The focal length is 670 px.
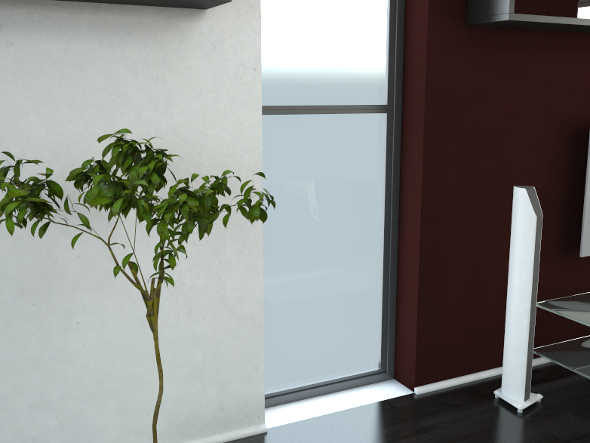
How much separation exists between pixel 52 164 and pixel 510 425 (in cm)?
248

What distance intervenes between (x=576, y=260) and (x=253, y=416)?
2.22m

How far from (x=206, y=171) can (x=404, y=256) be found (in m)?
1.30

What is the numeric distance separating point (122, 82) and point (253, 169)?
682 millimetres

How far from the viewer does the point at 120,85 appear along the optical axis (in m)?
2.73

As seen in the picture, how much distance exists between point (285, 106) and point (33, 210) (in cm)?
152

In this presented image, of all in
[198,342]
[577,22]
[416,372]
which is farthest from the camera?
[416,372]

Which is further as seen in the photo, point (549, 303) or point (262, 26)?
point (549, 303)

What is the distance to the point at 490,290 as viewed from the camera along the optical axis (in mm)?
3819

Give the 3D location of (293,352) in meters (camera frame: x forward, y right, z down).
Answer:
(3.57, -0.01, 0.70)

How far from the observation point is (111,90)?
2721 millimetres

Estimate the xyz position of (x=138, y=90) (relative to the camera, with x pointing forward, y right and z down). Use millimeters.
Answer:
(2769, -644, -537)

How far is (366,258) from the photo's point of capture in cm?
366

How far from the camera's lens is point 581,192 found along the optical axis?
158 inches

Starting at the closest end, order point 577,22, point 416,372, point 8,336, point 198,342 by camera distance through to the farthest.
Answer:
point 8,336 → point 198,342 → point 577,22 → point 416,372

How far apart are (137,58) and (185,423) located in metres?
1.65

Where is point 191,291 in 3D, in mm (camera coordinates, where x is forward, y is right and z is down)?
(3024, -466, 315)

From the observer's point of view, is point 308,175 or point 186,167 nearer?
point 186,167

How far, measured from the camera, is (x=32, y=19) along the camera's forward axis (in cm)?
255

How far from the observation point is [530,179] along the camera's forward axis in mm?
3810

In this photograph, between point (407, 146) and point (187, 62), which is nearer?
point (187, 62)

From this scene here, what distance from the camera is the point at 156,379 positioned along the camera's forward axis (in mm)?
3025

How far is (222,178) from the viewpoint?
2354 millimetres
